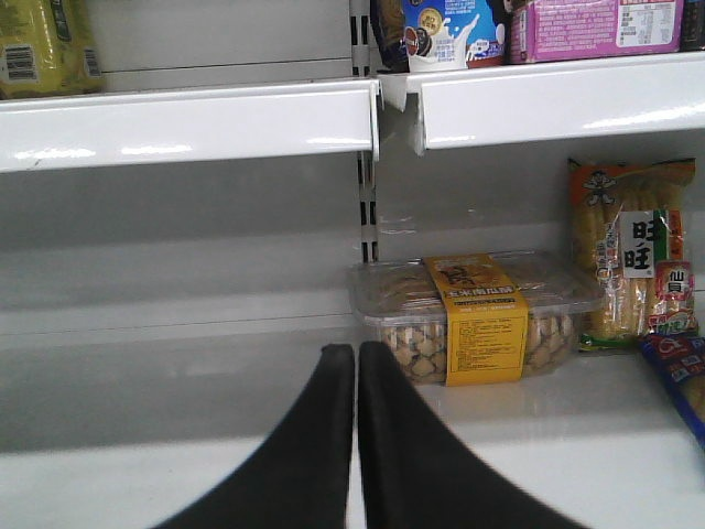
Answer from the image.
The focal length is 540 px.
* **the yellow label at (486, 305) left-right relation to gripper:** right
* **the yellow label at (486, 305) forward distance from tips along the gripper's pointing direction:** 34.0cm
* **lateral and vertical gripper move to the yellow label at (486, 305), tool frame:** right by 12.4cm, down by 15.8cm
